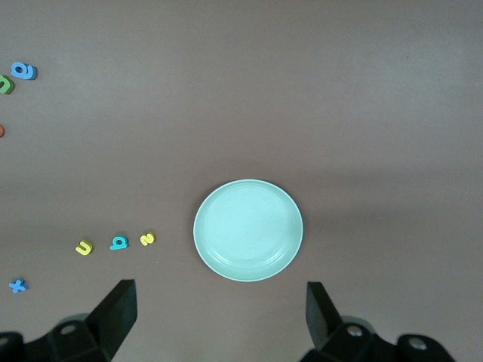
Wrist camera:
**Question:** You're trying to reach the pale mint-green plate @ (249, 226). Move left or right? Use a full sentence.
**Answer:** The lateral correction needed for the pale mint-green plate is to the right.

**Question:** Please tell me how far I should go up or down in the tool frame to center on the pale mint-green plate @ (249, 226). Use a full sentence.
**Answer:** The TCP, moving up or down in the gripper's frame to center on the pale mint-green plate @ (249, 226), needs to go 6.8 centimetres down.

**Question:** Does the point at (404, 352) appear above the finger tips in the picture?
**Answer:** No.

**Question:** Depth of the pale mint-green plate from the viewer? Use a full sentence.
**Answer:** From where the picture was taken, the pale mint-green plate is about 55.0 centimetres away.

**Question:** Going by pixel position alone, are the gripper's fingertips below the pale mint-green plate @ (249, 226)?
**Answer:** Yes.

